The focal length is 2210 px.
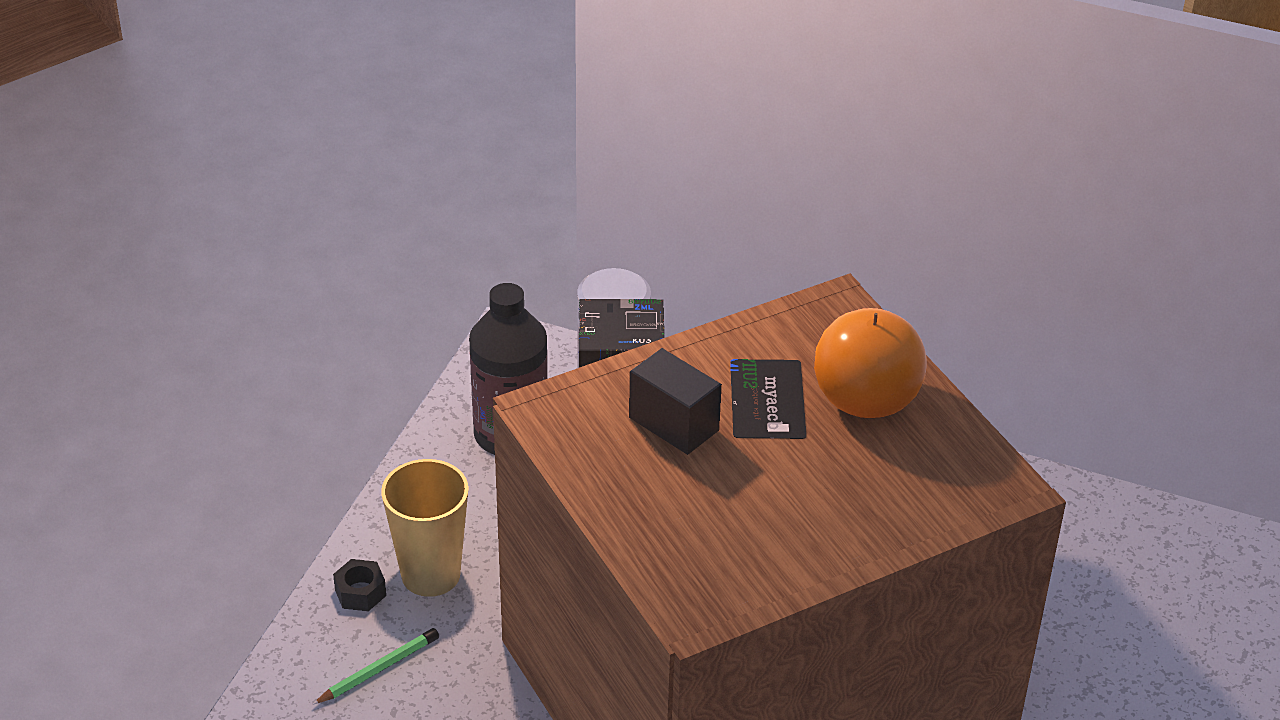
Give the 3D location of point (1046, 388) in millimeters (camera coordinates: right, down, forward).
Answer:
(419, 29, 2278)

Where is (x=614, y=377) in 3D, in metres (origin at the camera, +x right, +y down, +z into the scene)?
(-0.019, 0.013, 1.675)

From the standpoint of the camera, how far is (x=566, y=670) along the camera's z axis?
1.693 meters

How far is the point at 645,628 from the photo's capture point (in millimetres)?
1500

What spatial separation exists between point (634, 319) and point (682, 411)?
0.864ft

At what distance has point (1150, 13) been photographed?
1.966 m

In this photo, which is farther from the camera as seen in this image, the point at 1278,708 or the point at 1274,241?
the point at 1274,241

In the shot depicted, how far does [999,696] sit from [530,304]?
61.73 inches

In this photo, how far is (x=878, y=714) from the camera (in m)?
1.637

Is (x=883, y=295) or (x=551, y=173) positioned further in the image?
(x=551, y=173)

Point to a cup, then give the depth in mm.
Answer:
(427,523), 1789 mm

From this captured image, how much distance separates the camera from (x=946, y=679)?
165.4cm

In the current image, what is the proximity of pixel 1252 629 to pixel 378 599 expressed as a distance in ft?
2.404

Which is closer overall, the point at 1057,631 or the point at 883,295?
the point at 1057,631

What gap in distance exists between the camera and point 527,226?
3310mm

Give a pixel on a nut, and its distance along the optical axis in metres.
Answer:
(358, 575), 1.868 metres

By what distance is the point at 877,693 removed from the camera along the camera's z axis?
161.8cm

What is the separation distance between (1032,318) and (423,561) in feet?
2.396

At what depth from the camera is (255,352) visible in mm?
3091
